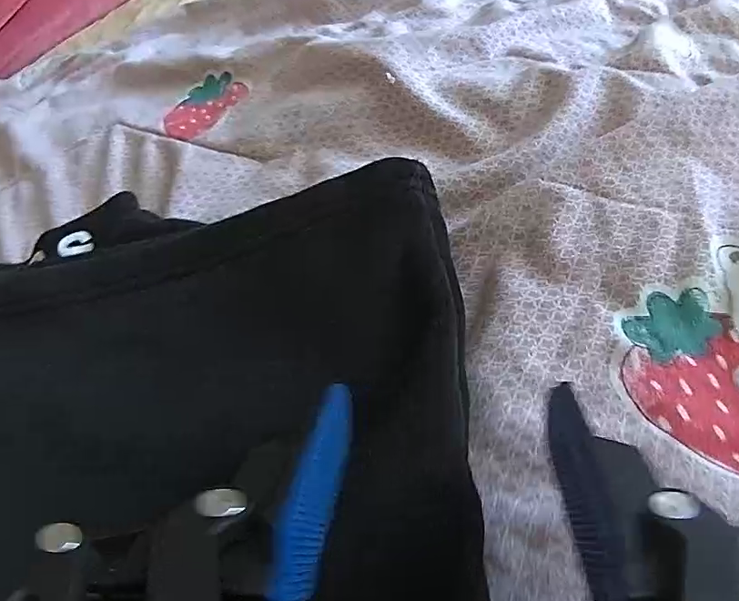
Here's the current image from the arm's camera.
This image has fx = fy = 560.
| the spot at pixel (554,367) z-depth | 15.6 cm. |
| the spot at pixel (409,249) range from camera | 17.6 cm. |
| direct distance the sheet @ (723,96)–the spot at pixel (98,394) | 27.5 cm. |
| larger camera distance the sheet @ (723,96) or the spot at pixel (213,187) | The spot at pixel (213,187). |
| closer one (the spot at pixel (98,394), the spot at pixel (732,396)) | The spot at pixel (732,396). |
